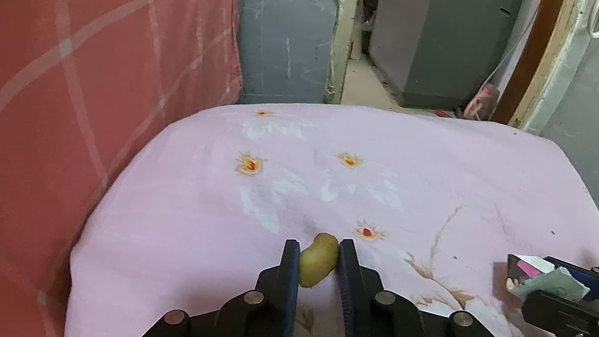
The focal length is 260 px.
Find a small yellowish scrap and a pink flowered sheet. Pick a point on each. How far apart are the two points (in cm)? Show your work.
Small yellowish scrap: pixel (318, 259), depth ≈ 10.9 cm
Pink flowered sheet: pixel (421, 175), depth ≈ 16.3 cm
Offset in the image plane ≈ 7.8 cm
Depth offset = 16.3 - 10.9 = 5.4 cm
Distance = sqrt(offset in the image plane^2 + depth offset^2) = sqrt(7.8^2 + 5.4^2) = 9.5 cm
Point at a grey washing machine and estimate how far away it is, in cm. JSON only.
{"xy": [446, 23], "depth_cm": 77.7}
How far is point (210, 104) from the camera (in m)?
0.35
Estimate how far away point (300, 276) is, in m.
0.11
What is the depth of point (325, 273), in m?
0.11
